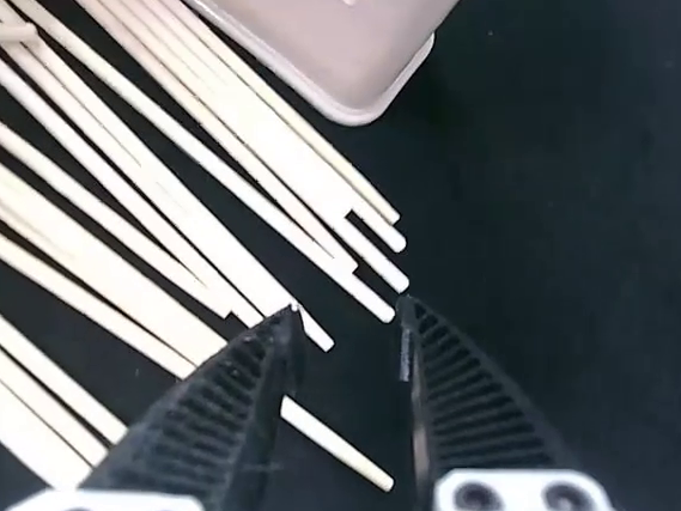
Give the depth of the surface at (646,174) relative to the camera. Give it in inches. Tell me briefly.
Looks like 10.1 inches.
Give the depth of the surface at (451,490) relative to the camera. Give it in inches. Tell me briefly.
Roughly 3.1 inches from the viewpoint.
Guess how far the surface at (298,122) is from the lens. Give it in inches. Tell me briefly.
Close to 8.2 inches.
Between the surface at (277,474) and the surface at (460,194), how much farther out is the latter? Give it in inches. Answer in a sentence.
I'd say 1.7 inches.
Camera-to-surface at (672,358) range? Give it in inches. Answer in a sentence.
I'd estimate 9.3 inches.
